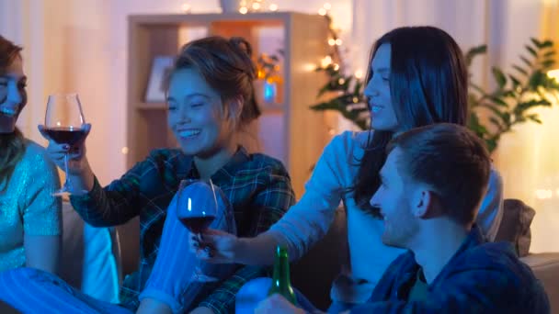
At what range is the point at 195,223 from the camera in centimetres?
173

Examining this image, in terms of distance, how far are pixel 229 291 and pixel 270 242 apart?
7.1 inches

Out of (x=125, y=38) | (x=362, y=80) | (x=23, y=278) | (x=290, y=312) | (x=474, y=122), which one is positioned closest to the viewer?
(x=290, y=312)

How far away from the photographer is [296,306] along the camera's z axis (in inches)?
59.1

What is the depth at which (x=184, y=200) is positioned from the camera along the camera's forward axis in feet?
5.74

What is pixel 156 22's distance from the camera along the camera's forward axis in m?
4.61

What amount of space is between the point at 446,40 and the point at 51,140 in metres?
0.92

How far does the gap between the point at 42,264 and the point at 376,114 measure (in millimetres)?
957

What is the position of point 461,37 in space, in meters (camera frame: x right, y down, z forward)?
(0.83, -0.55, 4.16)

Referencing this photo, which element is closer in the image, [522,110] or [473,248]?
[473,248]

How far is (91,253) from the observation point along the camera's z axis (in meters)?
2.59

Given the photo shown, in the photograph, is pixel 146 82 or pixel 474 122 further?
pixel 146 82

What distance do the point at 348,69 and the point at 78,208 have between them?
2.56 meters

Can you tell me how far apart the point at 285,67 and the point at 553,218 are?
1.41 m

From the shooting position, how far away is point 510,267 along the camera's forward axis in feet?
4.75

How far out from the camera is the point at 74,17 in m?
5.24

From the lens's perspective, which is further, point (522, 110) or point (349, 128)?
point (349, 128)

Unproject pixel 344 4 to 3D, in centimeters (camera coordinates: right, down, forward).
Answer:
(34, -81, 485)

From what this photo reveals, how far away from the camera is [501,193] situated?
6.42 ft

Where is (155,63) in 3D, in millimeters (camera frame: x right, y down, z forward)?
(-634, -479, 4676)

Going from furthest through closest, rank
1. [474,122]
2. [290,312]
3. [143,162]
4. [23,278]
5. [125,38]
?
[125,38], [474,122], [143,162], [23,278], [290,312]

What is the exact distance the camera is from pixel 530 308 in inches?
57.7

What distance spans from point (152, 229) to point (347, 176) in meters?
0.58
